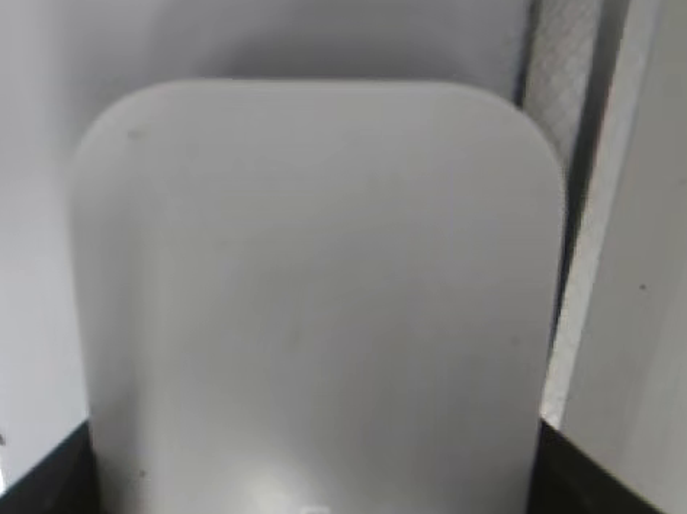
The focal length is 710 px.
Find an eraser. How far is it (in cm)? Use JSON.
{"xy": [314, 302], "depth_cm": 9.1}
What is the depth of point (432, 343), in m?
0.09
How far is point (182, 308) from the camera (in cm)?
9.2
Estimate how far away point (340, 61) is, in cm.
11.9
